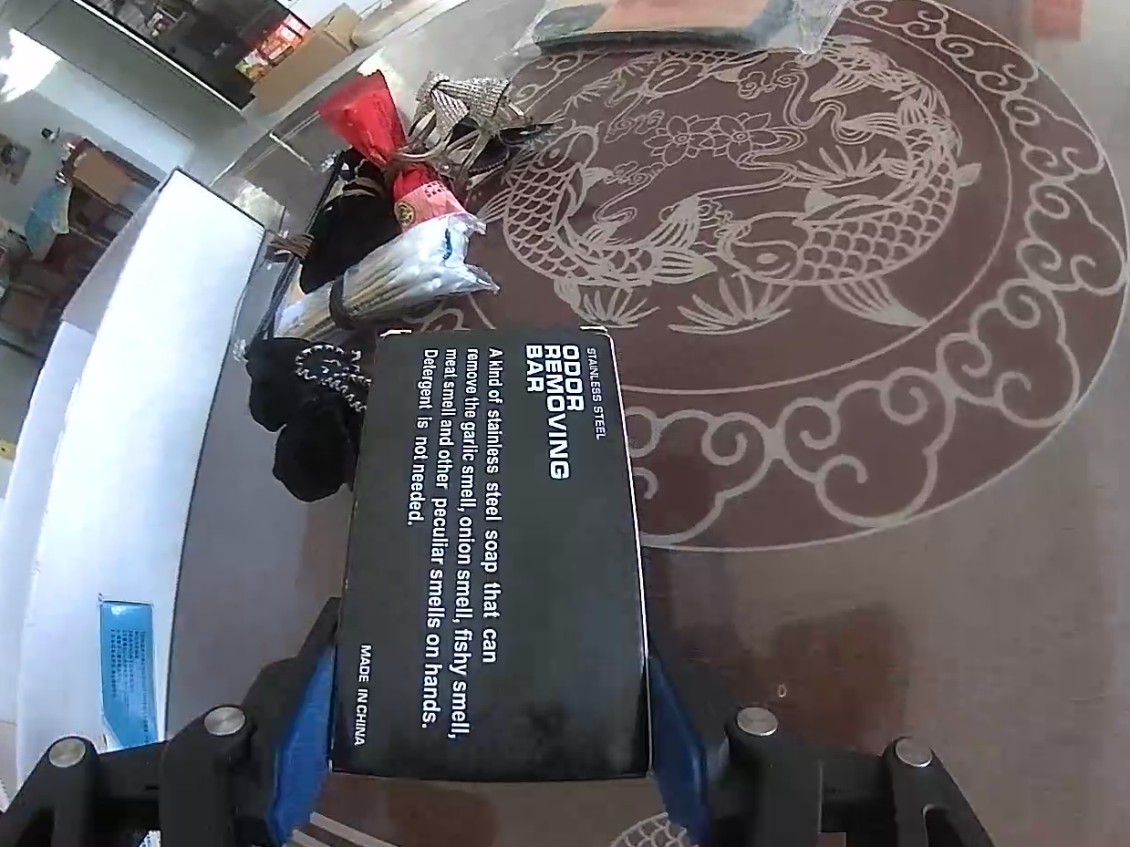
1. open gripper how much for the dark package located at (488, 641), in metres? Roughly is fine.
Looks like 0.06 m.
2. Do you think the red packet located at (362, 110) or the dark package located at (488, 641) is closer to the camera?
Going with the dark package.
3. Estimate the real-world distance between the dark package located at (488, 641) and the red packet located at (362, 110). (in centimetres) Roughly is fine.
Approximately 29 cm.
